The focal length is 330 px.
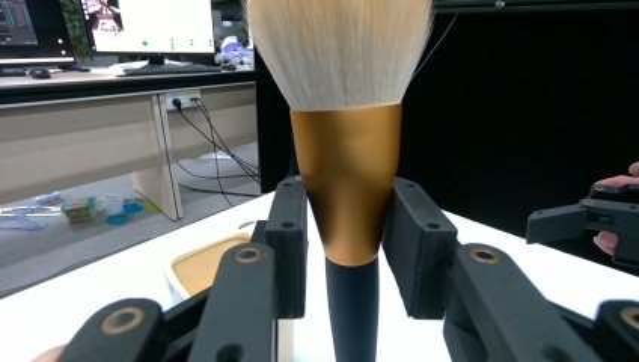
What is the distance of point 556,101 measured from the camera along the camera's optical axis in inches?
34.45

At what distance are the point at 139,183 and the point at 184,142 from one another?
1.866 ft

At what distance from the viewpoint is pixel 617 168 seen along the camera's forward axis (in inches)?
32.48

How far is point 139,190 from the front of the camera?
2014 millimetres

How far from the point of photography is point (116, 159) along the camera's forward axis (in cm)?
146.6

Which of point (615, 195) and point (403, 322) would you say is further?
point (403, 322)

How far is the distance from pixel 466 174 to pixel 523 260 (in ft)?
2.207

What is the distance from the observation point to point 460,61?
1.008 meters

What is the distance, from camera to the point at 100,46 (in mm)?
1573

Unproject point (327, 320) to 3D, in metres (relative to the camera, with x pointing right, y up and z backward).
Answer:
(0.009, -0.148, -0.349)

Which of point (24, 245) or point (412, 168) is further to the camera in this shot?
point (24, 245)

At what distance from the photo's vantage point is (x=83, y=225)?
170.5 centimetres

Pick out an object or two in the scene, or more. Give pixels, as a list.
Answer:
- large makeup brush [347,151]

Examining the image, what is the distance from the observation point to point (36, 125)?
122.6 centimetres

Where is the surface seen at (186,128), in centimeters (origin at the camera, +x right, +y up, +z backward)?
(-66.7, 26.3, -163.2)

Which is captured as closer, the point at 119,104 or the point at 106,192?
the point at 119,104

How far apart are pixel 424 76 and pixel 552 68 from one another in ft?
1.168

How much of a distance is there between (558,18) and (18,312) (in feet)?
3.955
